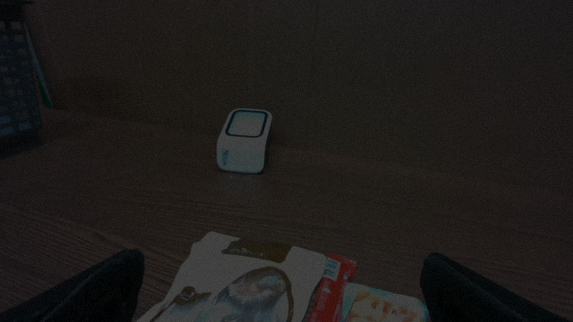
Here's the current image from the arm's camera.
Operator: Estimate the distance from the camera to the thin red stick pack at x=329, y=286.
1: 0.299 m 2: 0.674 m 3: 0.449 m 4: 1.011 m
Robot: 1
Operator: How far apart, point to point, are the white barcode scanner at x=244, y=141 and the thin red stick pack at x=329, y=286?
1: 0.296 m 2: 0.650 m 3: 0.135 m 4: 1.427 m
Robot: 1
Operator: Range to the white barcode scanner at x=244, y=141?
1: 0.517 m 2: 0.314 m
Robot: 1
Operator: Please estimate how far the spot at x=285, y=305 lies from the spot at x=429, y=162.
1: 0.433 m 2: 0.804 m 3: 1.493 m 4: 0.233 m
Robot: 1
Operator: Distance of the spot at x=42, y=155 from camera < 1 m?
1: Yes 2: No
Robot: 1
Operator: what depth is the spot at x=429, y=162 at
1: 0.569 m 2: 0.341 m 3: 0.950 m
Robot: 1
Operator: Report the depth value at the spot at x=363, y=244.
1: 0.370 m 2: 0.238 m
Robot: 1
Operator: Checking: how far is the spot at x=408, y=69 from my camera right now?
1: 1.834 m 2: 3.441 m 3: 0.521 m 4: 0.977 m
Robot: 3
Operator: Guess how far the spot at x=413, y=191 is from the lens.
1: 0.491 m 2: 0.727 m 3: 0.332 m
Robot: 1
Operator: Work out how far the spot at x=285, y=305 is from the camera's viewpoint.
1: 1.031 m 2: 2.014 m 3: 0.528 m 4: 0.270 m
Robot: 4
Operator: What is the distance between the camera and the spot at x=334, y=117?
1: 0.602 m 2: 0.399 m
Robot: 1
